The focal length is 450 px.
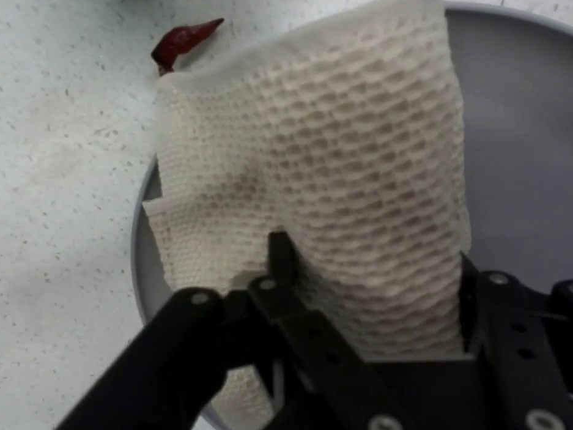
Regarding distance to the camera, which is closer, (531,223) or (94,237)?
(531,223)

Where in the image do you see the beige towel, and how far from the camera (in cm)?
[367,141], 12.5 cm

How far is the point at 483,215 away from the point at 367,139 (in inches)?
3.93

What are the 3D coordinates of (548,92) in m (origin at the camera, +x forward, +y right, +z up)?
(0.172, 0.100, 0.047)

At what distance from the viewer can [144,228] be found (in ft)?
0.724

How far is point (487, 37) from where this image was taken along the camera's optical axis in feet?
0.544

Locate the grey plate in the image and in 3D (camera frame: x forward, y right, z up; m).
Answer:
[551, 129], at (0.179, 0.104, 0.034)

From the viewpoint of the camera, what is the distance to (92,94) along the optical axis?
0.701 feet

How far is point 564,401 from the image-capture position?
0.243 ft

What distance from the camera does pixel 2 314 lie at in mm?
286

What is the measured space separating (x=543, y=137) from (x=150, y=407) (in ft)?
0.573

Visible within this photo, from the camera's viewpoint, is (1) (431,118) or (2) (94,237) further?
(2) (94,237)

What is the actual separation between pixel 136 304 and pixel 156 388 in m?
0.187

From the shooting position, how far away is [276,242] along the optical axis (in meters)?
0.152

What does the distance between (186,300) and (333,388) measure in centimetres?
5.2

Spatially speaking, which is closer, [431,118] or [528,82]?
[431,118]

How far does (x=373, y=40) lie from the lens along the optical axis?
119 millimetres

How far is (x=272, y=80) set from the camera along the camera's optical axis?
13.1 centimetres

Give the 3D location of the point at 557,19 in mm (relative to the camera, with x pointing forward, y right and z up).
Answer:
(168, 100, 73)
